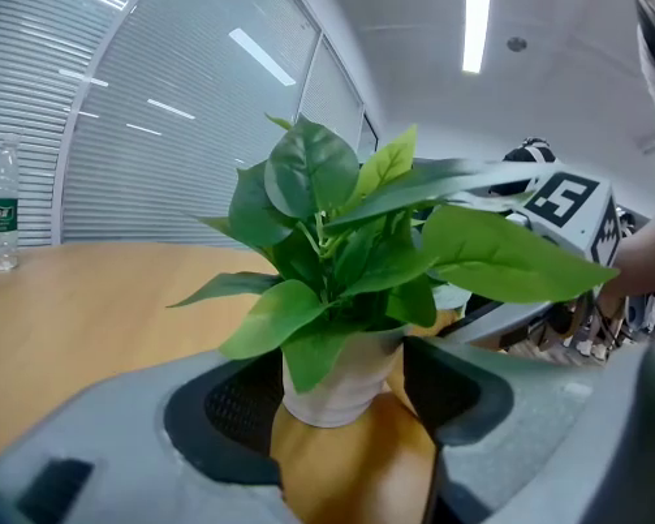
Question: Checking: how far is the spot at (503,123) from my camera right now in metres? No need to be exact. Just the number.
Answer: 2.0

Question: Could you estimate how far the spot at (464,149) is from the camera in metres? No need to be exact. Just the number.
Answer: 2.4

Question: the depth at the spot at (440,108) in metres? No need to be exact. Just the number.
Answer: 2.4

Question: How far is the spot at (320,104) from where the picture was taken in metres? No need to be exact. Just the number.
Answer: 1.3

